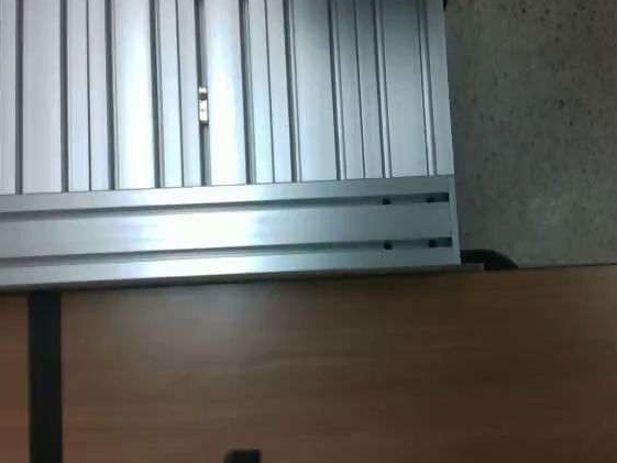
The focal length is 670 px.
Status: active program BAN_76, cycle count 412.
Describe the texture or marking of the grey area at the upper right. It is speckled with small dark spots.
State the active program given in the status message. BAN_76
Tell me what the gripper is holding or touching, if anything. The gripper isn't visibly holding or touching anything.
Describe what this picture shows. A grooved silver metal surface sits beside a brown wood-look surface, with a speckled grey area at the upper right.
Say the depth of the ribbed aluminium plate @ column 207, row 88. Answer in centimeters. Approx. 46 cm.
